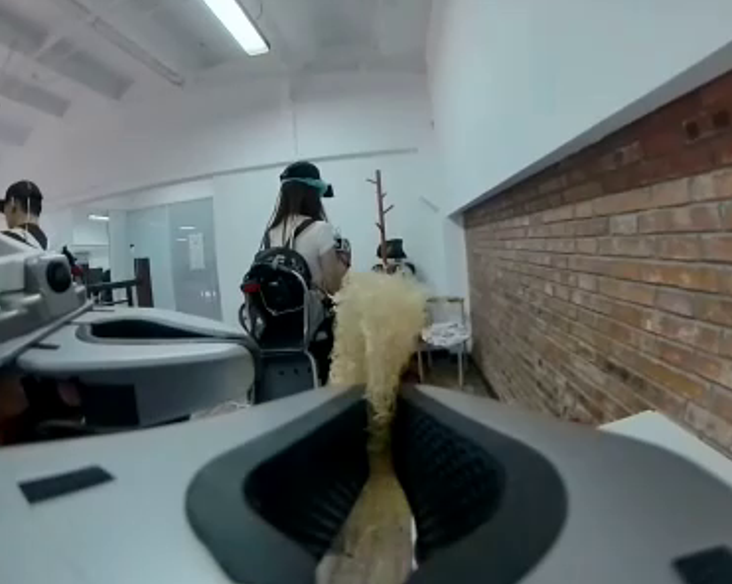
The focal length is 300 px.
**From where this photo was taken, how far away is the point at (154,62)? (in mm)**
Around 2217 mm.

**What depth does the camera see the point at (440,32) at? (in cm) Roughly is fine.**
Around 163 cm.

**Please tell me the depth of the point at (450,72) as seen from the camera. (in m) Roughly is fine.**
Around 1.62 m.

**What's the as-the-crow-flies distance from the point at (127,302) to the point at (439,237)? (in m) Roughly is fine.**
Around 3.72 m.

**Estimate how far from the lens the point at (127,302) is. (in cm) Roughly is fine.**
Around 318 cm.

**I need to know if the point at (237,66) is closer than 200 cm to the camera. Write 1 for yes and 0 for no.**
0

